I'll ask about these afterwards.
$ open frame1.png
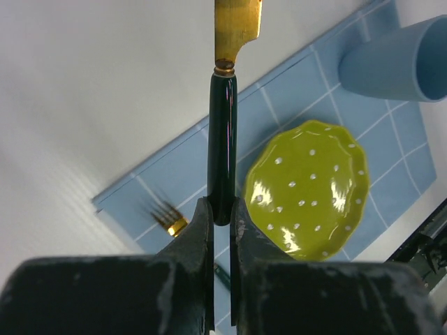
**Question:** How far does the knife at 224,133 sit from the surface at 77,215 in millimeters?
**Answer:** 209 mm

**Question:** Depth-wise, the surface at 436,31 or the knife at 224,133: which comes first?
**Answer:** the knife at 224,133

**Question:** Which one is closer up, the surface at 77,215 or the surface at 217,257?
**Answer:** the surface at 77,215

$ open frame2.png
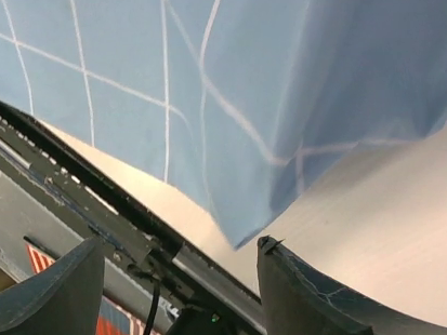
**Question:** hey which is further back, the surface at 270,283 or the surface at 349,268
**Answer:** the surface at 349,268

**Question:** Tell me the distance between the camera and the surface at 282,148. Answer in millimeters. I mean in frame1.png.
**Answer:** 322 mm

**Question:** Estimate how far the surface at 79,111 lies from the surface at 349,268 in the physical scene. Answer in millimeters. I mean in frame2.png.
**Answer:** 261 mm

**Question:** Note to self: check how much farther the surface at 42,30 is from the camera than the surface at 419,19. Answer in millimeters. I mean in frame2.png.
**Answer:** 138 mm

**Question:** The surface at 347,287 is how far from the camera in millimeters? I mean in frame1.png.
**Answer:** 31 mm

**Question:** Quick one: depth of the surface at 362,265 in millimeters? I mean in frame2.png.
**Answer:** 304 mm

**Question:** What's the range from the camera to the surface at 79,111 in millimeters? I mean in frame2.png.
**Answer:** 373 mm

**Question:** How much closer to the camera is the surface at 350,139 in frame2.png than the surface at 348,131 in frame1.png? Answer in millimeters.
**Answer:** 139 mm

